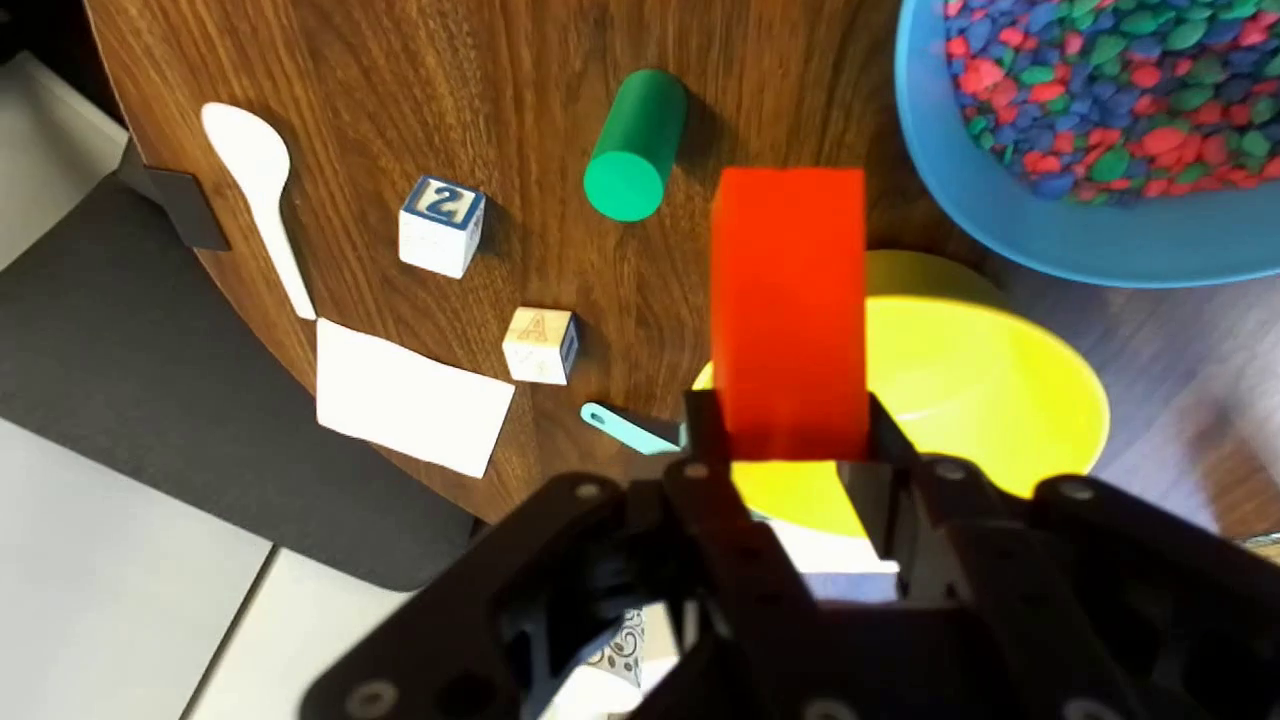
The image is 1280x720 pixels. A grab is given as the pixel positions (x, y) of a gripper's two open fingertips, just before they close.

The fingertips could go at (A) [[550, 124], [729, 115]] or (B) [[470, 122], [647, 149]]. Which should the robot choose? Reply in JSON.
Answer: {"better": "A", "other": "finger_hits_object"}

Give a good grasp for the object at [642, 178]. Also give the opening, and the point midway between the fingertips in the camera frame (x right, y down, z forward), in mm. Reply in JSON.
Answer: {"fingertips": [[575, 117], [701, 160]], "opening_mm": 50, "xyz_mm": [-3, -84, 274]}

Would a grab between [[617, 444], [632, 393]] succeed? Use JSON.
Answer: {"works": true}

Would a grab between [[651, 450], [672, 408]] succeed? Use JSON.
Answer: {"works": true}

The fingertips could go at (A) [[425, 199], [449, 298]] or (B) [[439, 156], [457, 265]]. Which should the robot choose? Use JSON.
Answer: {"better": "B", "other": "finger_hits_object"}

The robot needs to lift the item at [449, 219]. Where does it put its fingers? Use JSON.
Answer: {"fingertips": [[396, 198], [503, 231]]}

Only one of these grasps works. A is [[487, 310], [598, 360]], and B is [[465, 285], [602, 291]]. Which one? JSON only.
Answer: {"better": "A", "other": "misses"}

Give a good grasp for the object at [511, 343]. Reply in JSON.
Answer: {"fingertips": [[499, 328], [593, 338]]}

